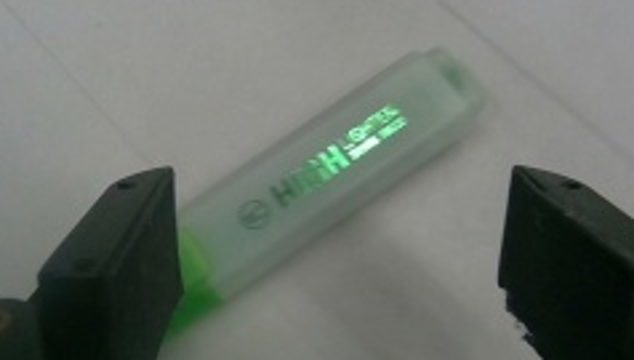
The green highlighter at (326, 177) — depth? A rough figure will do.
The picture puts the green highlighter at (326, 177) at a depth of 141 millimetres.
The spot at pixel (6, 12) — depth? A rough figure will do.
The picture puts the spot at pixel (6, 12) at a depth of 165 millimetres.
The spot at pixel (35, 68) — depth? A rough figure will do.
The picture puts the spot at pixel (35, 68) at a depth of 160 millimetres.
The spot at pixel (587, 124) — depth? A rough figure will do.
The picture puts the spot at pixel (587, 124) at a depth of 158 millimetres.
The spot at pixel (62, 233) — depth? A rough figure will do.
The picture puts the spot at pixel (62, 233) at a depth of 147 millimetres.
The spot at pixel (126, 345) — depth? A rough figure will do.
The picture puts the spot at pixel (126, 345) at a depth of 72 millimetres.
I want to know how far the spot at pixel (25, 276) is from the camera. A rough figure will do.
The depth of the spot at pixel (25, 276) is 144 millimetres.
